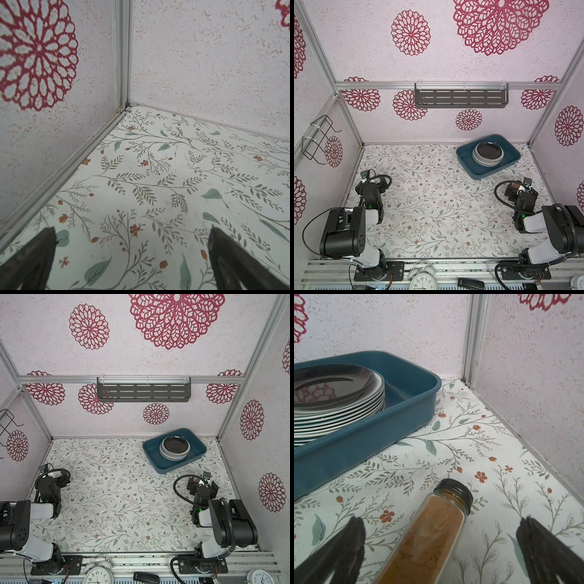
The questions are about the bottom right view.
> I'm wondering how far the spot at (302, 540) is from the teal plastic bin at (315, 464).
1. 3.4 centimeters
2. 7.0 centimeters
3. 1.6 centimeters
2
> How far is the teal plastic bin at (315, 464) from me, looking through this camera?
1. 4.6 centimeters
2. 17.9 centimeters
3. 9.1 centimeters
2
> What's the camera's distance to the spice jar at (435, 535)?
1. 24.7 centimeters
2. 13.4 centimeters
2
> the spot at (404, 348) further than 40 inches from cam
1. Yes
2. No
2
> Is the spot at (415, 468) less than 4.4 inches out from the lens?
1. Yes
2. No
2
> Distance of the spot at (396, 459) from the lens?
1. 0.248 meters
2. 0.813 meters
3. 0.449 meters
1
